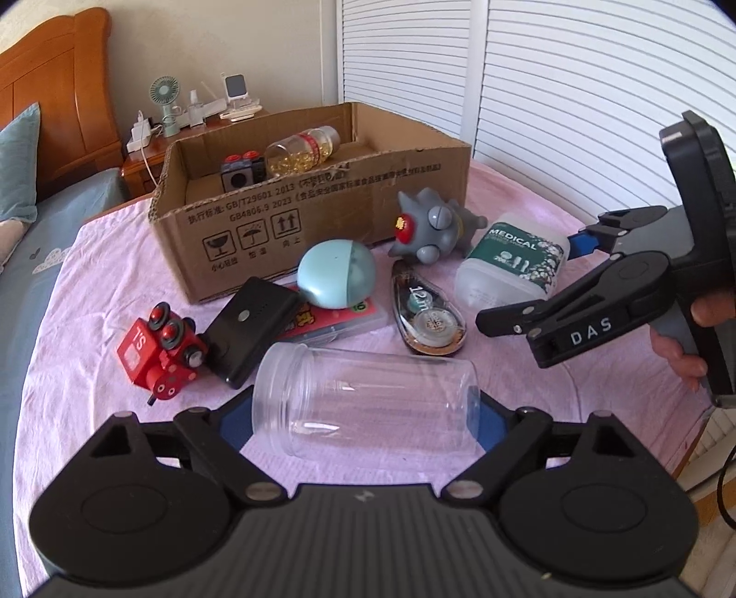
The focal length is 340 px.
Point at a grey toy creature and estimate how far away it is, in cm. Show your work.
Position in the image: (433, 227)
Opposite edges: (430, 264), (444, 202)
Size in the image = √((444 − 430)² + (264 − 202)²) = 64 px
Real size ≈ 4.5 cm
Distance from the camera = focal length × real size / size in the image = 340 × 4.5 / 64 = 23.9 cm
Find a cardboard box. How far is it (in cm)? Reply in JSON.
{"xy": [218, 239], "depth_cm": 20.7}
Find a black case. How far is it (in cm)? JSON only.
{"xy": [236, 339], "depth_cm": 18.6}
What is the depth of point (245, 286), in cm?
21.5
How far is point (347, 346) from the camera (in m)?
0.206
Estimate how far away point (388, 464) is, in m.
0.125
